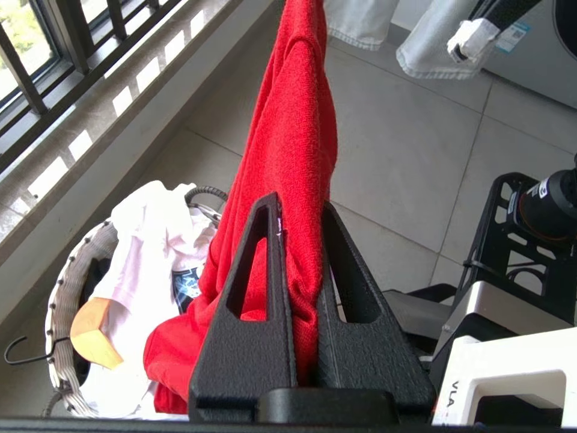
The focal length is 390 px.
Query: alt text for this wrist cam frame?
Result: A black robot gripper holds up a piece of red fabric beside a basket of laundry.
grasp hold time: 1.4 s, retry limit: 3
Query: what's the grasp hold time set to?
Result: The grasp hold time is set to 1.4 s.
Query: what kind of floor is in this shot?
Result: grey tile floor
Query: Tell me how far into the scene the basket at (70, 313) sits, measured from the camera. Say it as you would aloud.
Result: Sixty-two centimetres.
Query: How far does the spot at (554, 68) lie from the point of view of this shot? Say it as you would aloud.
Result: One hundred forty centimetres.
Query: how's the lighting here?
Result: daylight, with bright sun patches on the window ledge
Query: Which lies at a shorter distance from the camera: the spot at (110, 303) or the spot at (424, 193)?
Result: The spot at (110, 303).
